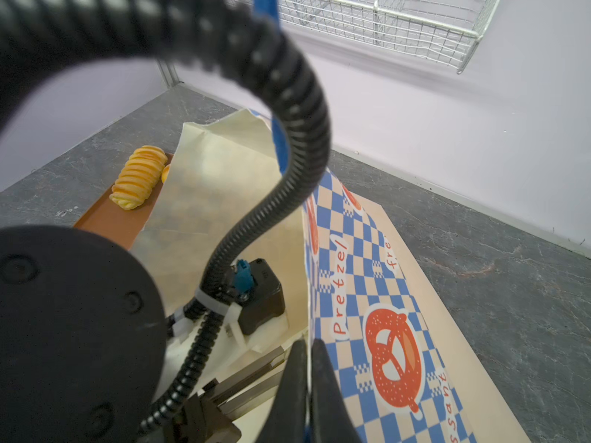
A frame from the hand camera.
The spot at pixel <438, 274> and the spot at pixel <430, 342> differ in depth, and the closer of them is the spot at pixel <430, 342>.
As far as I can tell, the spot at pixel <51, 155> is 584 mm from the camera.
The spot at pixel <558, 27> appears at a camera distance of 295 mm.
From where the picture was taken, the spot at pixel <447, 258> is about 425 mm away.
In the depth comparison of the spot at pixel <39, 243> and the spot at pixel <98, 150>, the closer one is the spot at pixel <39, 243>.
